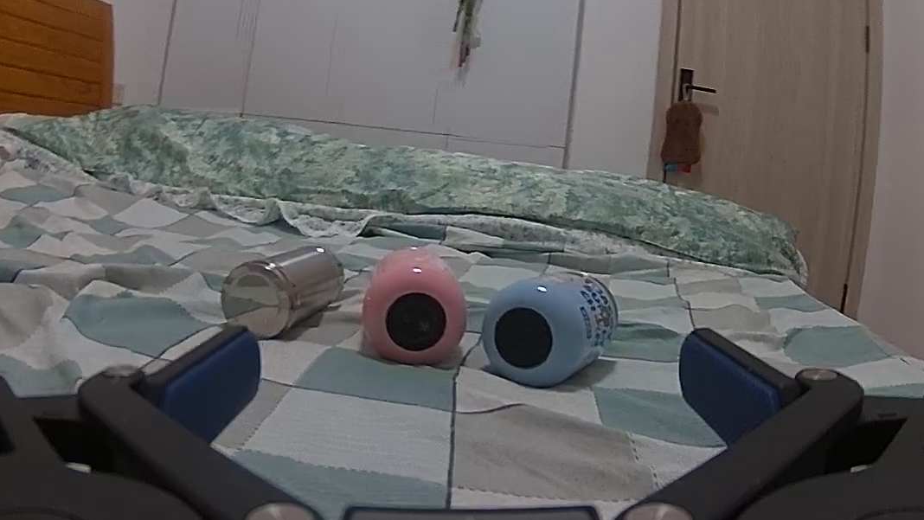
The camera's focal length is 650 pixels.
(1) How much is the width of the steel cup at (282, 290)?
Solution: About 6.1 cm
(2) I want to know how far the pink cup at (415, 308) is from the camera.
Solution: About 48.6 cm
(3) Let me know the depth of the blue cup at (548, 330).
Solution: About 45.7 cm
